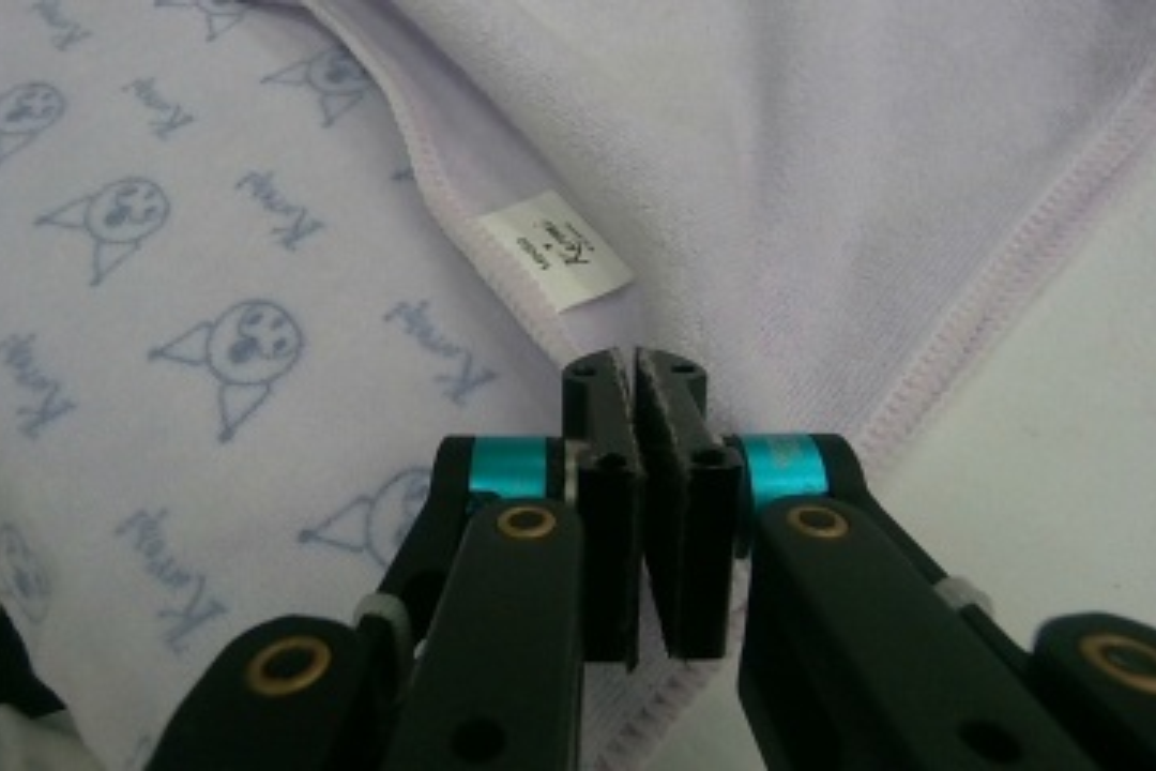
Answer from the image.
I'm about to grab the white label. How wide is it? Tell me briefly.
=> Roughly 0.6 inches.
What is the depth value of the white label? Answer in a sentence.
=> I'd estimate 5.7 inches.
